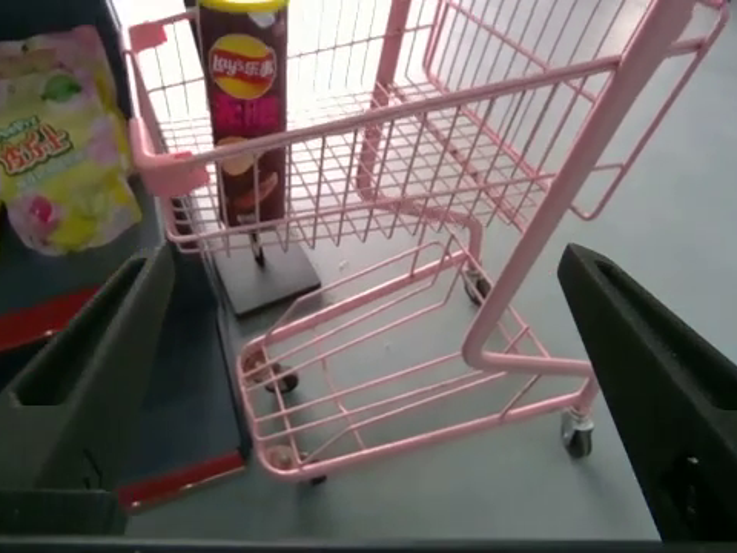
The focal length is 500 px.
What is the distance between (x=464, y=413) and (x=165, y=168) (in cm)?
82.8

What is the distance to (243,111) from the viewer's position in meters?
0.39

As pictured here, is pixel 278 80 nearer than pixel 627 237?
Yes

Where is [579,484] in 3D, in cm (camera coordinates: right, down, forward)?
(37.6, 37.5, 94.2)

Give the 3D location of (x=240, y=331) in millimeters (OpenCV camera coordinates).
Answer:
(-300, 127, 1147)

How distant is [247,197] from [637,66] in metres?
0.32

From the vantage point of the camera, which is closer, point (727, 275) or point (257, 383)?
point (257, 383)

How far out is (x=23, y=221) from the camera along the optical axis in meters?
0.56

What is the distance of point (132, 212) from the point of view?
24.59 inches

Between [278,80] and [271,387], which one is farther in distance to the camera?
[271,387]

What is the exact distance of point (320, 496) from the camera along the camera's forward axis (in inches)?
35.83

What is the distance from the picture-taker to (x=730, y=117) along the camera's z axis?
1.73 meters

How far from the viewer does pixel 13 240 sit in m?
0.61

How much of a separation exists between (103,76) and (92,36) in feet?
0.15

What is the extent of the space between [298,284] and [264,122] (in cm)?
85.7

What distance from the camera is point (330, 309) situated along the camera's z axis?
1.08m

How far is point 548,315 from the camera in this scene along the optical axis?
3.897ft

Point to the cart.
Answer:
(594, 162)
